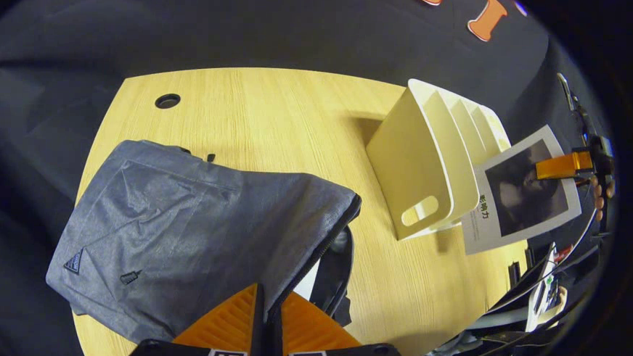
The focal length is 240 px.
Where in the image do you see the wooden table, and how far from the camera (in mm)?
(266, 112), 460 mm

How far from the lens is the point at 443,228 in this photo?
449 millimetres

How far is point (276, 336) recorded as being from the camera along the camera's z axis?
7.8 centimetres

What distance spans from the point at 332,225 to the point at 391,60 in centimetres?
68.5

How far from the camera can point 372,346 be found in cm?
6.5

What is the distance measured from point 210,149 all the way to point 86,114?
470 millimetres

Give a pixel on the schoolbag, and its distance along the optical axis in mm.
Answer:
[186, 241], 244 mm

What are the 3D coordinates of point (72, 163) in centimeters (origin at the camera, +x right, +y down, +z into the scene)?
(-62.8, -6.7, 35.2)

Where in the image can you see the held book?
(523, 191)

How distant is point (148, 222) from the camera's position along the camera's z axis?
23.6 cm

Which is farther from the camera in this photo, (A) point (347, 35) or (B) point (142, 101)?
(A) point (347, 35)

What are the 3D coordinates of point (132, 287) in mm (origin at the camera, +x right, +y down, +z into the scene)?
(-213, 149, 182)

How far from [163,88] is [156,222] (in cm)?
38.2

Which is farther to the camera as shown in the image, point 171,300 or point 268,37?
point 268,37

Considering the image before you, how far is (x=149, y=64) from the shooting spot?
0.395m

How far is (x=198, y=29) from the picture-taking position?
0.363m

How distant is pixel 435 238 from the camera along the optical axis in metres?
0.428

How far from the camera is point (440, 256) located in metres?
0.410

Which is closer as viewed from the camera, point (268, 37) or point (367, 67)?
point (268, 37)

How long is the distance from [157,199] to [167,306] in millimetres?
165
